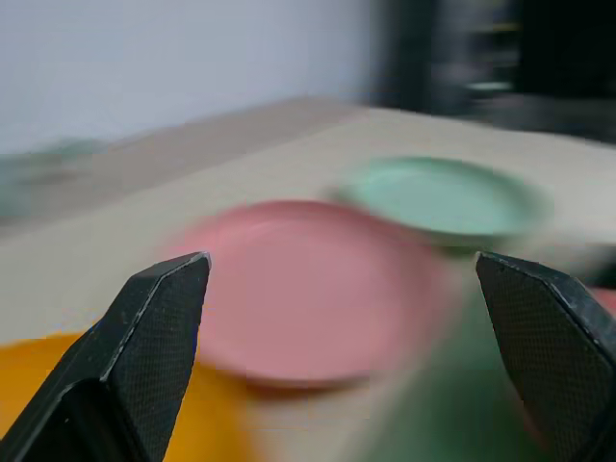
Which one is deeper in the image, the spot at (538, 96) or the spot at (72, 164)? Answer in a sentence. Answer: That would be the spot at (538, 96).
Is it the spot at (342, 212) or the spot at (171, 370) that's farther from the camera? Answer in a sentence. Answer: The spot at (342, 212) is further away.
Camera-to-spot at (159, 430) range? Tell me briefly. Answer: Maybe 69 mm.
